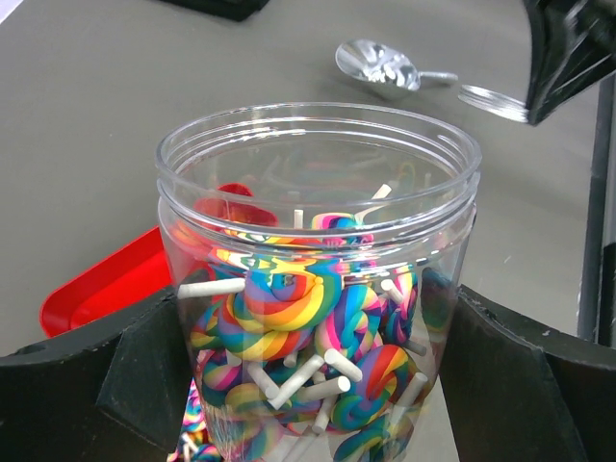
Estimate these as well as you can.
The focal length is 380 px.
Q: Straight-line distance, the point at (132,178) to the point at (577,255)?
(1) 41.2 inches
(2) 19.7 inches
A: (2)
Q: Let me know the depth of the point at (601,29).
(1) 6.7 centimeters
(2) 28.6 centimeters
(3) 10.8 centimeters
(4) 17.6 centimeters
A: (2)
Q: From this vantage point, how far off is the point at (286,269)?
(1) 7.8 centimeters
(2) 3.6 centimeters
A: (1)
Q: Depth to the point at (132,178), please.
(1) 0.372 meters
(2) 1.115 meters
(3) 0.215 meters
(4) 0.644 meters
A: (1)
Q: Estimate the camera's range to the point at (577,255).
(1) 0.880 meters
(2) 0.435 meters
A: (2)
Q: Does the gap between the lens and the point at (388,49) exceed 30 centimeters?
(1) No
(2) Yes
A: (2)
